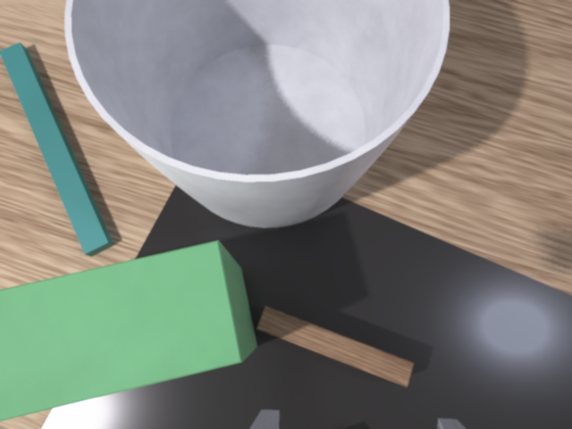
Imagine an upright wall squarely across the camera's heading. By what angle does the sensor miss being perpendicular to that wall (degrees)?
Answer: 15
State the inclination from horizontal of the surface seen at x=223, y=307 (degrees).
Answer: 0
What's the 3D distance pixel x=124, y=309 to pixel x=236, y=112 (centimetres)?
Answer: 22.1
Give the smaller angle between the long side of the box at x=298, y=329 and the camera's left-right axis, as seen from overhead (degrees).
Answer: 20
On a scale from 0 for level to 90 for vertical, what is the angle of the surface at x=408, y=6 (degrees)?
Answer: 86
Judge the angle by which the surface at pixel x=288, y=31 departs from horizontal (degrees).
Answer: 84
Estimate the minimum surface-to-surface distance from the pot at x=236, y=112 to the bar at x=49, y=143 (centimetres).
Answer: 7.5
